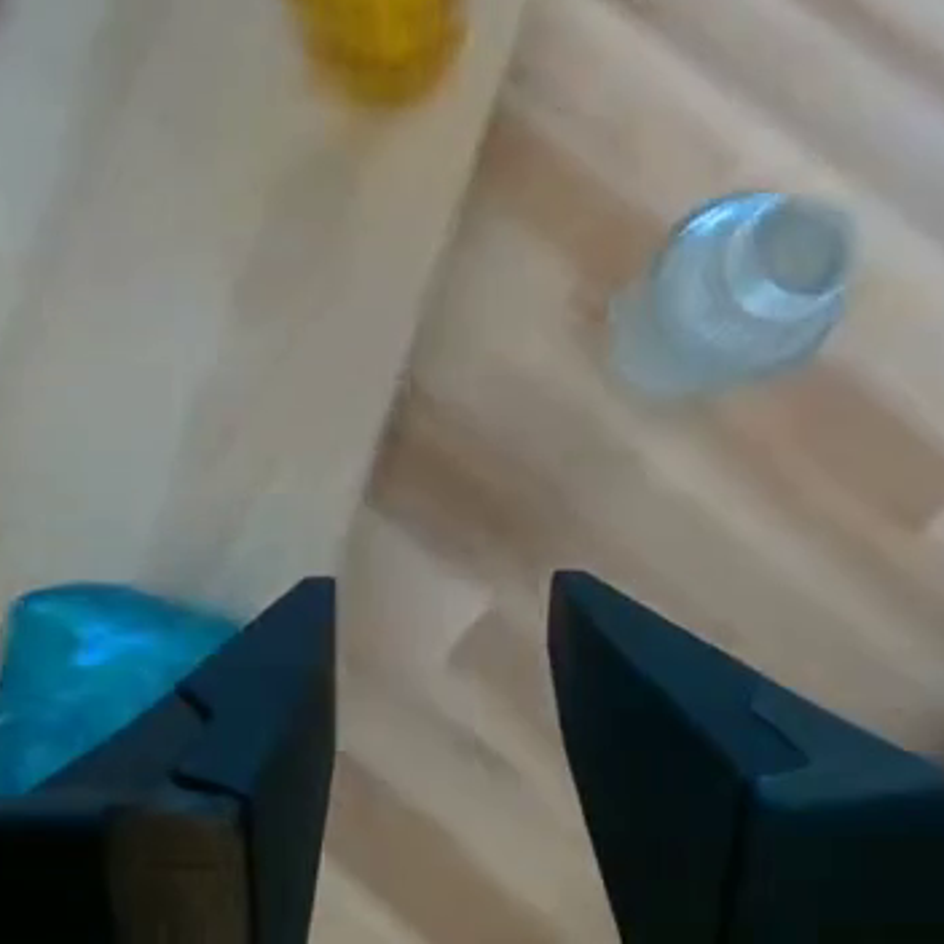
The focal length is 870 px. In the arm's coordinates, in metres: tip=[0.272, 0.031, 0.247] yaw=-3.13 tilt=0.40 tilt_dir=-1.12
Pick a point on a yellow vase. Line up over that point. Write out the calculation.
Yellow vase: at (384, 22)
Spot straight below the gripper: (498, 505)
Error right in the image: about -0.029 m
Error up in the image: about 0.148 m
Image right, in the arm's axes = (cos(yaw), sin(yaw)) = (cos(-3.13), sin(-3.13)) = (-1.000, -0.012)
Image up, in the arm's axes = (-sin(yaw), cos(yaw)) = (0.012, -1.000)
Move = error right * image right + error up * image up = -0.029 * (-1.000, -0.012) + 0.148 * (0.012, -1.000) = (0.031, -0.148) m
New position = tip + move = (0.272, 0.031) + (0.031, -0.148) = (0.303, -0.117) m
Length of the move = sqrt(0.031^2 + (-0.148)^2) = 0.151 m
Lined up before moving (within 0.02 m)? 0.151 >= 0.02, so no
